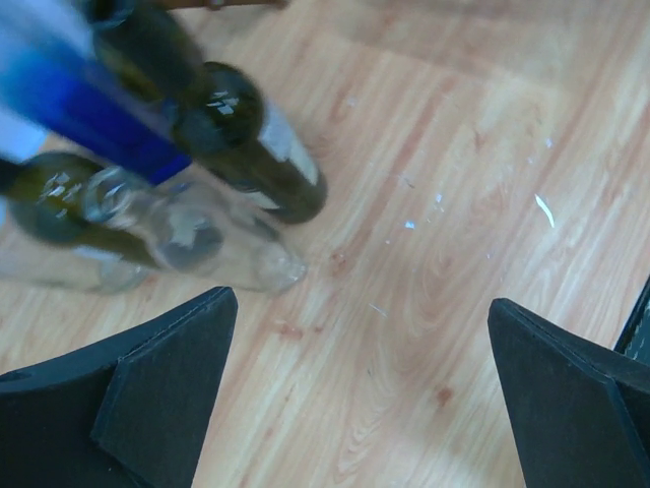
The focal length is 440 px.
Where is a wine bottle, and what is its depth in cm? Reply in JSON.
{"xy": [237, 136], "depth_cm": 30.5}
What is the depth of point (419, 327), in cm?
43.9
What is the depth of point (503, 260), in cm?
43.7
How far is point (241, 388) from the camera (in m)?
0.459
